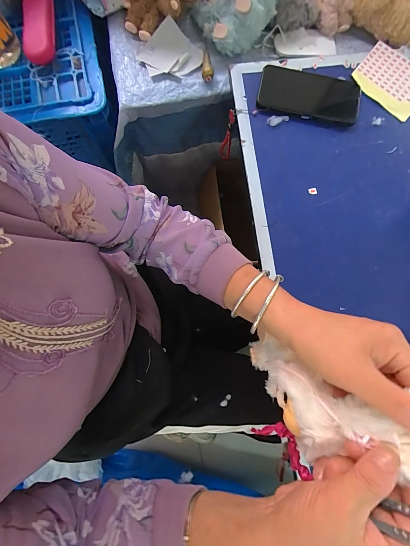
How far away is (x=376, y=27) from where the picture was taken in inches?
17.56

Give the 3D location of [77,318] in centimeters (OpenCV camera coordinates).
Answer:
(-13.0, 4.5, 27.7)

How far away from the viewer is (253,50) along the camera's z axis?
18.28 inches

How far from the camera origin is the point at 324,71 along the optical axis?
17.03 inches

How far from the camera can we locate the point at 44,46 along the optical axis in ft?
1.378

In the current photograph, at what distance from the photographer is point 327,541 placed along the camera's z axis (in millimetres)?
200

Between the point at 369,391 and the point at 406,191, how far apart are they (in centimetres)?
36.6

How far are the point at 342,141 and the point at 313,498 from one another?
0.464 meters

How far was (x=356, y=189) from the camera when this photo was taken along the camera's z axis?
41.6 centimetres

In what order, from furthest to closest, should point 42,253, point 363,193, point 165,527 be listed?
point 363,193 → point 165,527 → point 42,253

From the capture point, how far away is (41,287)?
234 mm

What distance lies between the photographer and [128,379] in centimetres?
38.6

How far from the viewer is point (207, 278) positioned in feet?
1.030

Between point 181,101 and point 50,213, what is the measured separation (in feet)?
1.153

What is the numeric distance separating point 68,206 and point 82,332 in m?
0.131

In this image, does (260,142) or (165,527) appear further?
(260,142)

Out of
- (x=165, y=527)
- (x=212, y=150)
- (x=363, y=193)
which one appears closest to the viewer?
(x=165, y=527)

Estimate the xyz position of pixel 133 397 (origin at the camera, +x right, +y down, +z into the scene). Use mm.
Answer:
(-99, 170, 384)

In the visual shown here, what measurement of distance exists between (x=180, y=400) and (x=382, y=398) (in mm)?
354

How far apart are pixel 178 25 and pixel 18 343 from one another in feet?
1.806

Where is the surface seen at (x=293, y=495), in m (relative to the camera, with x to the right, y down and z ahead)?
(0.070, 0.177, 0.229)

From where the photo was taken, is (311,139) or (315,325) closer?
(315,325)

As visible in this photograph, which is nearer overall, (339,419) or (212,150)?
(339,419)
